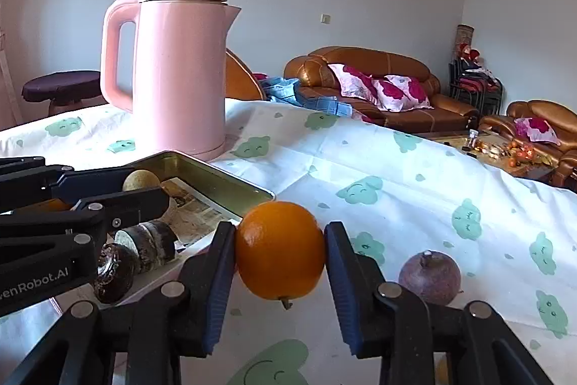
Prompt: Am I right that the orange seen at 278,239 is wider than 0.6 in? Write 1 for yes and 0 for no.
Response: 1

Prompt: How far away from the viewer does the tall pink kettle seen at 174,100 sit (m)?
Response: 0.382 m.

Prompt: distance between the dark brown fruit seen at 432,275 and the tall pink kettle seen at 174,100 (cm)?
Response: 34.8 cm.

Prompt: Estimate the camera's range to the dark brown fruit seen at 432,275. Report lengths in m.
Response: 0.196 m.

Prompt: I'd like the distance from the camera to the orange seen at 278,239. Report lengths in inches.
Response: 4.2 in.

